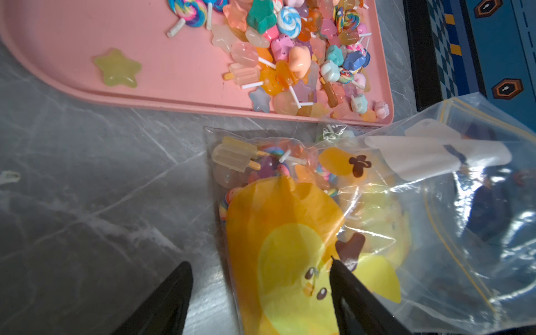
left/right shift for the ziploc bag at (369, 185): 2.7 in right
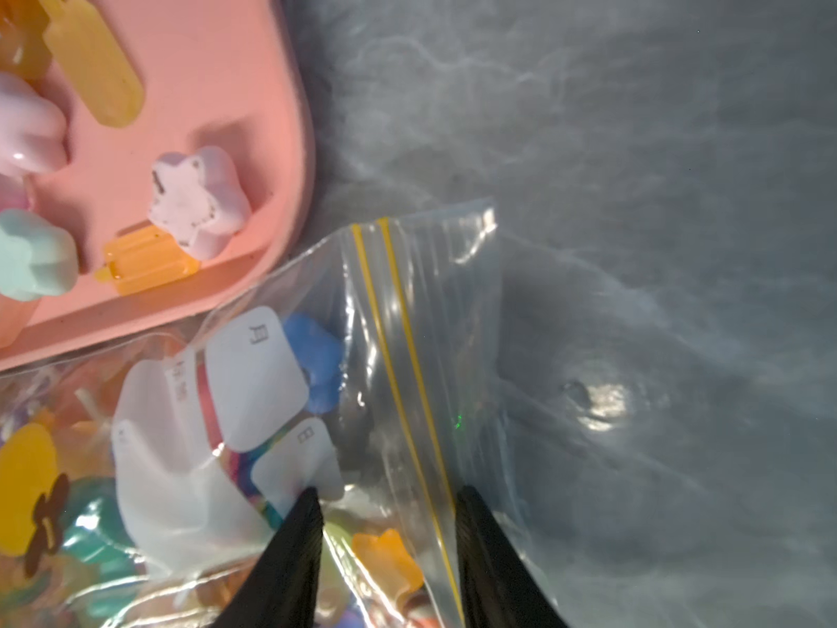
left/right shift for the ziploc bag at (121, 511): 2.5 in left
